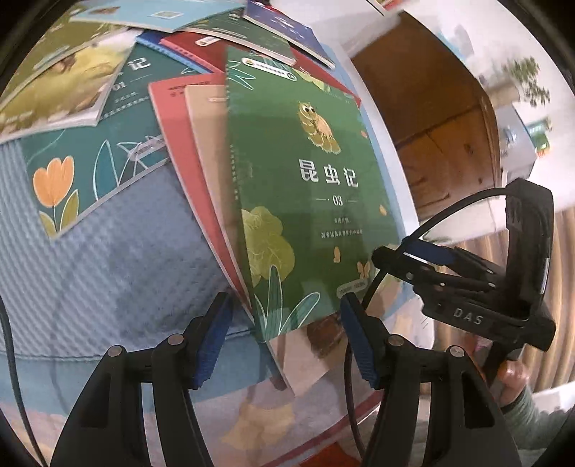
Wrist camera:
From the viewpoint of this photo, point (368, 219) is 17.4 cm away.
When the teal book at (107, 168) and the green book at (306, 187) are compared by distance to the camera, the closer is the teal book.
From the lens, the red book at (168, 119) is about 10.4 cm away.
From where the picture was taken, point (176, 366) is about 5.8 cm away.
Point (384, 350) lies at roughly 6.8 cm from the camera.
